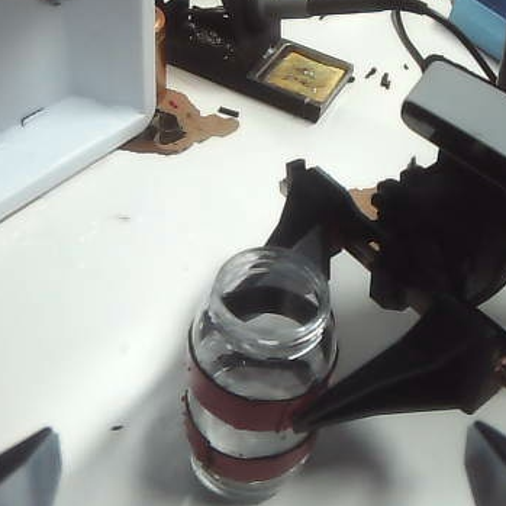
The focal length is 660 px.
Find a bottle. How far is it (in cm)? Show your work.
Pixel: (261, 337)
Edge pixels: (189, 367), (326, 381)
Span in pixels = sqrt((326 - 189)^2 + (381 - 367)^2) = 138 px
True span: about 5.3 cm
Distance from the camera = focal length * true span / span in pixels = 660 * 5.3 / 138 = 25.3 cm
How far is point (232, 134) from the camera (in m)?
0.493
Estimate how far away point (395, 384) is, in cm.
25.5
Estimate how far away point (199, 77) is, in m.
0.536
